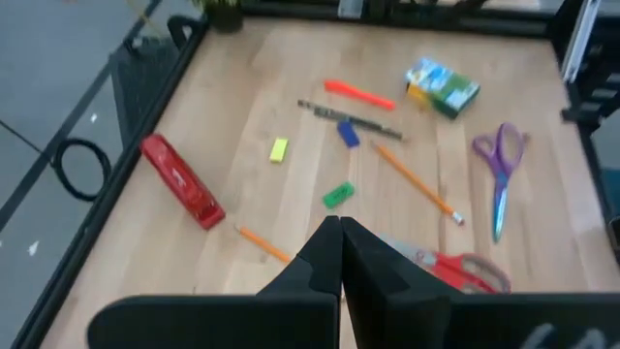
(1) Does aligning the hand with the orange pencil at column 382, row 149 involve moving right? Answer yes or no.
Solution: Yes.
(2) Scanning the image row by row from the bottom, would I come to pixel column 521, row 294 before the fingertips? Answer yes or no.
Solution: Yes.
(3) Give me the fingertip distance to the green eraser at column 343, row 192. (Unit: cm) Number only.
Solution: 36.8
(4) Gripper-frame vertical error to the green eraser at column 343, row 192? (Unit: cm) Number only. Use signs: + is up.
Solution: -12.8
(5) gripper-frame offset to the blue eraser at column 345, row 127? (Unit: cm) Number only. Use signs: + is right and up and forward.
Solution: [4.4, -4.8, 43.7]
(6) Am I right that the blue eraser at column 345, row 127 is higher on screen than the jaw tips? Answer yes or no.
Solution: Yes.
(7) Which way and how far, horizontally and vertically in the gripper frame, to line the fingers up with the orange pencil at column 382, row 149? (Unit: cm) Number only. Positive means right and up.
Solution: [10.3, -7.8]
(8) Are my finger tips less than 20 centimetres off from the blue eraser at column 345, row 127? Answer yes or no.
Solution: No.
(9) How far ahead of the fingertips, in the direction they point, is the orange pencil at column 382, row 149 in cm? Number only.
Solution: 40.4
